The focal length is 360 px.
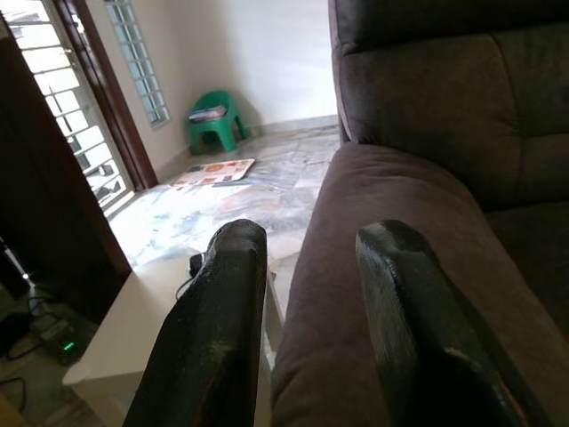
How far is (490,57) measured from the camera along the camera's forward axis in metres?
0.642

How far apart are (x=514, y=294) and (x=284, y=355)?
247 mm

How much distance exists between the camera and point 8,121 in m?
0.839

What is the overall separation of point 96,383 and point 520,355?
2.255 feet

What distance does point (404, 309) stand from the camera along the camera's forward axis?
0.065 meters

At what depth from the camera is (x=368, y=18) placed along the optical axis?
67.7cm

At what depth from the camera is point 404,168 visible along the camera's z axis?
2.063ft

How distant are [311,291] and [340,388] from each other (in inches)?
4.51

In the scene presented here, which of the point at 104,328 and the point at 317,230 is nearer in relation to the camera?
the point at 317,230

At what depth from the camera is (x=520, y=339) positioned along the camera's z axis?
1.032 feet

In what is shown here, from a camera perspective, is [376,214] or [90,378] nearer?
[376,214]

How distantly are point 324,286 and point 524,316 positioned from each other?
19.5 centimetres

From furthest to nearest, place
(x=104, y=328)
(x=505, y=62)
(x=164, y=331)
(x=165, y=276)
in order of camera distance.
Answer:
(x=165, y=276)
(x=104, y=328)
(x=505, y=62)
(x=164, y=331)

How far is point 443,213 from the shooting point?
49.1 cm

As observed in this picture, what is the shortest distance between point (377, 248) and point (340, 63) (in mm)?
743

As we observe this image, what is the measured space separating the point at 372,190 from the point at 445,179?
0.182m

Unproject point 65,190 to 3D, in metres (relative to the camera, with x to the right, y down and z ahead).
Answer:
(-0.524, -0.053, 0.844)

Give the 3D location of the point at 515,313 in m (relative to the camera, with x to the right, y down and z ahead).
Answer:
(0.219, 0.096, 0.345)

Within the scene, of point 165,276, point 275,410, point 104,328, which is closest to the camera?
point 275,410

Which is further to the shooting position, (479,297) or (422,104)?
(422,104)

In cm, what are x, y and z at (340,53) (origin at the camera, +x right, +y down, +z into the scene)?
(11.1, -33.2, 74.6)

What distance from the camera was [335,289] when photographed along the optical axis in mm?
356

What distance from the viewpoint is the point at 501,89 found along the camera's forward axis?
2.101 ft
